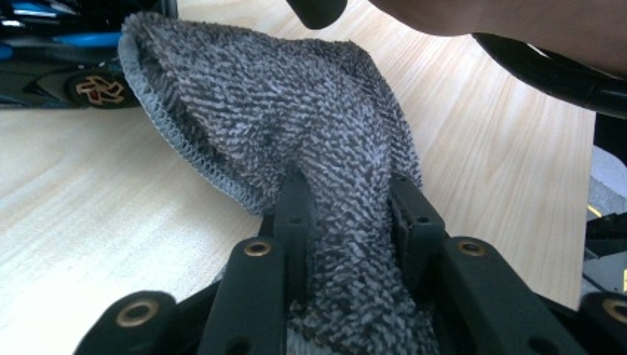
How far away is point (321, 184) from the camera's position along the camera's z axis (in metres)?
0.080

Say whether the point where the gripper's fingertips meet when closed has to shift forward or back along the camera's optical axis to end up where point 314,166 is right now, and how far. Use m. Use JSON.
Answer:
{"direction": "back", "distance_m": 0.031}

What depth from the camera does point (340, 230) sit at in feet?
0.249

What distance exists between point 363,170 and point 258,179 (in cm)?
2.8

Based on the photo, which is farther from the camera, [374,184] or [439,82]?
[439,82]

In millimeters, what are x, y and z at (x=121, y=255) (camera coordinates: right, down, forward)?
(-69, 28, 115)

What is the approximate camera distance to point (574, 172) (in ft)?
0.724

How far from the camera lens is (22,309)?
100 mm

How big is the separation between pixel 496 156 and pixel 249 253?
0.191 metres

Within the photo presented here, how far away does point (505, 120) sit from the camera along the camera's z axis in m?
0.225

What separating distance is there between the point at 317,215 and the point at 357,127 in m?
0.027

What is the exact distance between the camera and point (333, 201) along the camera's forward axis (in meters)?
0.078

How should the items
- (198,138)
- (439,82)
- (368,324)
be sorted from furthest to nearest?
(439,82), (198,138), (368,324)

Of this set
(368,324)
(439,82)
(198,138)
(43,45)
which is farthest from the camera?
(439,82)

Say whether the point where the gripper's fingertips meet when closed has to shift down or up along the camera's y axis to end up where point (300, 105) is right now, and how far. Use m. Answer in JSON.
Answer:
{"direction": "up", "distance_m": 0.027}

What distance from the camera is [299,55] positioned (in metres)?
0.096

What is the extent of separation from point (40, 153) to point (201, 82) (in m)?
0.087

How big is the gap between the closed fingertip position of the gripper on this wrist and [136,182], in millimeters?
82

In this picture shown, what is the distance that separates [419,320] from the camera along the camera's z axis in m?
0.070

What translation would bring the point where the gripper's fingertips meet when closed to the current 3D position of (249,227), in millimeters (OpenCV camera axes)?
(-37, 13, 21)

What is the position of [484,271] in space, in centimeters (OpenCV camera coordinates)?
(3.2, 1.8, 6.1)

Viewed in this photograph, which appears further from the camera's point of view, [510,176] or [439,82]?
[439,82]

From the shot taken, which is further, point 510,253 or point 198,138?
point 510,253

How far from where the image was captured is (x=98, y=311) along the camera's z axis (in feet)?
0.347

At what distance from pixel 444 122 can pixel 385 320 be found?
0.166m

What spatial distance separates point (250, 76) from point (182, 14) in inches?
4.88

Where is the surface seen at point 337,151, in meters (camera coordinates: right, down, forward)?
(0.006, -0.007, 0.083)
